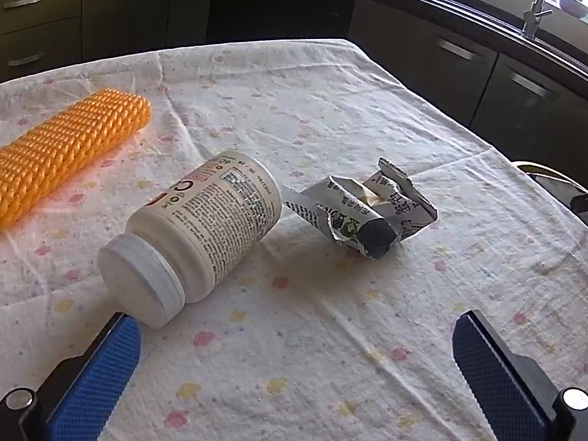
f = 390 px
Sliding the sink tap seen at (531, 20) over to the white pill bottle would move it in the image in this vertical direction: down.
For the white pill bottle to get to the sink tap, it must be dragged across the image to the right.
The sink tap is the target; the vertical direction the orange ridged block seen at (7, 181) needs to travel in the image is up.
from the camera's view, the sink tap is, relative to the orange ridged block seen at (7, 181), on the right.
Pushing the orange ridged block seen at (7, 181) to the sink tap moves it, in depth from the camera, farther
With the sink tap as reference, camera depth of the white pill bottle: closer.
